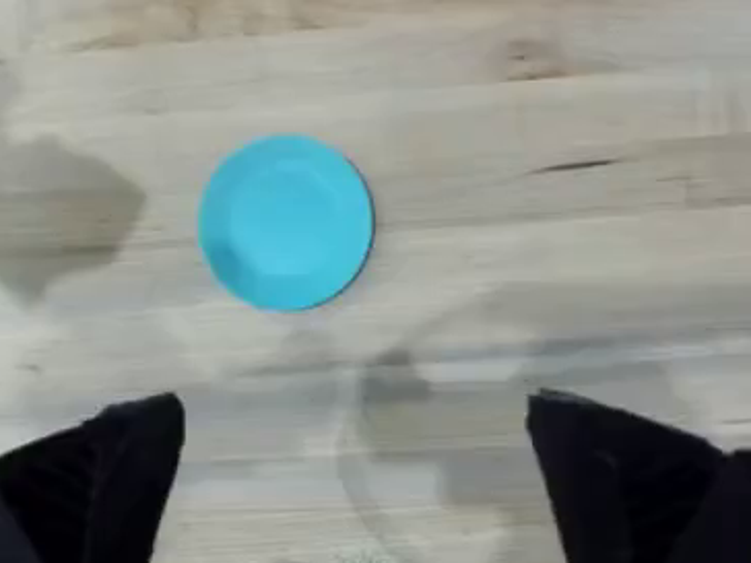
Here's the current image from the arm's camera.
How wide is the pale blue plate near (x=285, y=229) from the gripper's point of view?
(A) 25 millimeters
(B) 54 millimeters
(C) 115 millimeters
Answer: (C) 115 millimeters
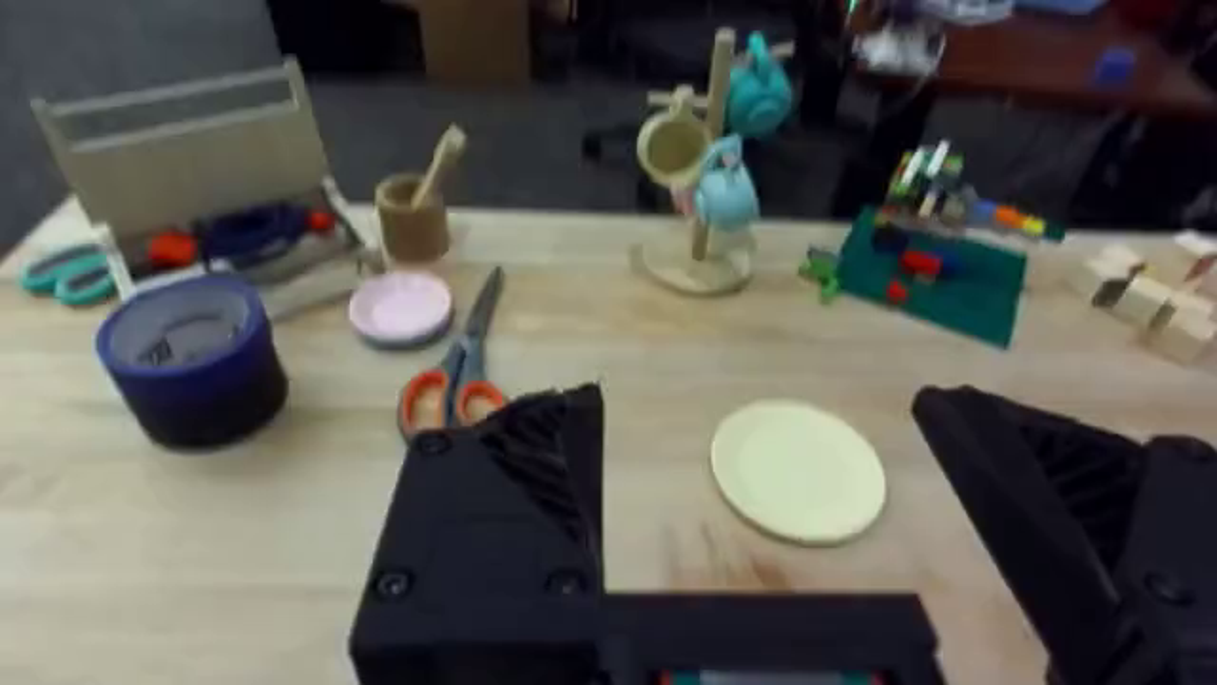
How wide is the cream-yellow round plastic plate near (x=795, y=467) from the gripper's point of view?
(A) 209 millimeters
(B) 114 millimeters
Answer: (B) 114 millimeters
